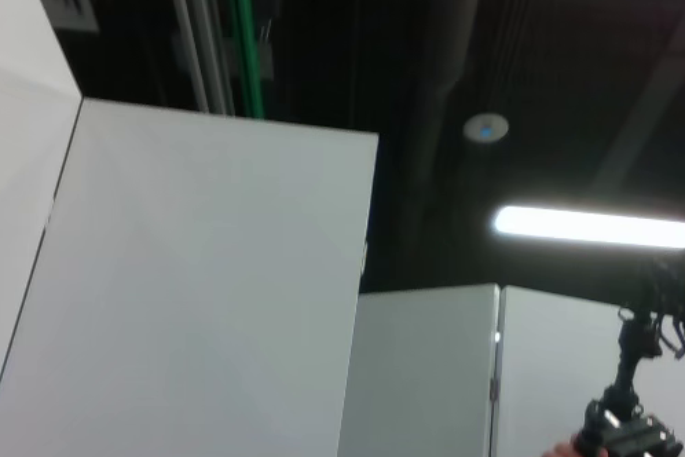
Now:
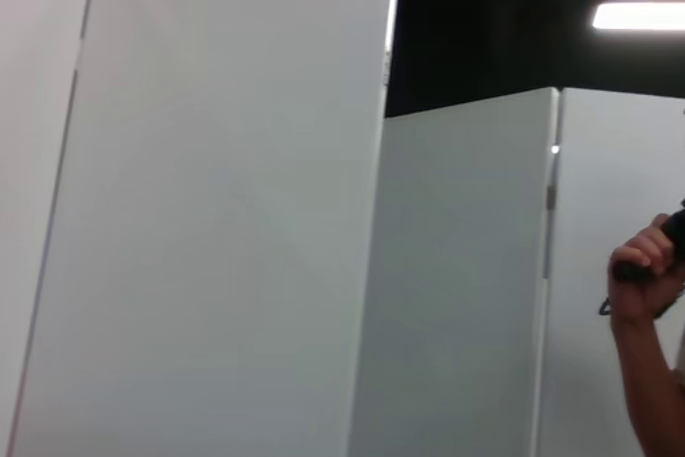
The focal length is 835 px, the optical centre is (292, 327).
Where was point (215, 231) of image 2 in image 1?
[180, 404]
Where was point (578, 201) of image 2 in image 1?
[519, 394]
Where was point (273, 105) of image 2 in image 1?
[249, 280]
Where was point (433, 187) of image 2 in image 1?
[377, 369]
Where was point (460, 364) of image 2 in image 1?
out of view
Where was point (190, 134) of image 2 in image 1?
[161, 301]
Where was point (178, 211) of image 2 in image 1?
[142, 380]
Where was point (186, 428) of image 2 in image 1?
out of view
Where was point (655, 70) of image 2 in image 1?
[548, 271]
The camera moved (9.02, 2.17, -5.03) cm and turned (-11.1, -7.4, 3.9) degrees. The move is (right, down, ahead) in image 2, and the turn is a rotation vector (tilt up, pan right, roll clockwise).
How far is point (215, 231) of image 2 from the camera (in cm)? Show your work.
In image 1: (180, 404)
Lens distortion: small
Corrected for the turn = (180, 404) rotated by (11.1, 7.4, -3.9) degrees = (289, 245)
Parallax in x = 289 - 215 = 74 px
Pixels from centre = 289 - 292 = -3 px
Depth = (focal length * move right - pixels from centre * move ahead) / parallax = (835 * 9.02 - (-3) * (-5.03)) / 74 = (7531.7 - 15.09) / 74 = 7516.61 / 74 = 101.6 cm
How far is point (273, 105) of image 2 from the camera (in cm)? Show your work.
In image 1: (249, 280)
Lens distortion: small
Corrected for the turn = (249, 280) rotated by (11.1, 7.4, -3.9) degrees = (349, 113)
Parallax in x = 349 - 273 = 76 px
Pixels from centre = 349 - 292 = 57 px
Depth = (focal length * move right - pixels from centre * move ahead) / parallax = (835 * 9.02 - 57 * (-5.03)) / 76 = (7531.7 - (-286.71)) / 76 = 7818.41 / 76 = 102.9 cm
